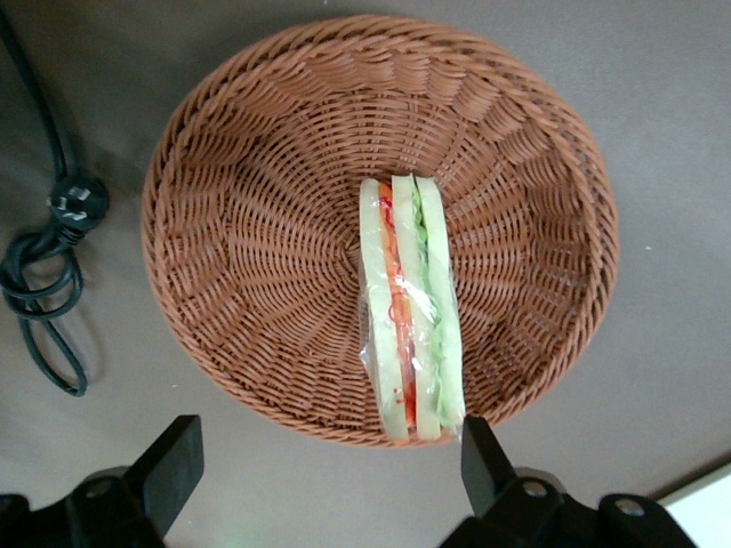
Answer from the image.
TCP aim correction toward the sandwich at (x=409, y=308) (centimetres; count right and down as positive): +3.5, -2.2
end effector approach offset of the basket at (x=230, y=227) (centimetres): 16.8
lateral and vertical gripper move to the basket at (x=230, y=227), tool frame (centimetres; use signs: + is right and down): -8.6, -6.3
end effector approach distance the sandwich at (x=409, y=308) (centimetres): 8.8
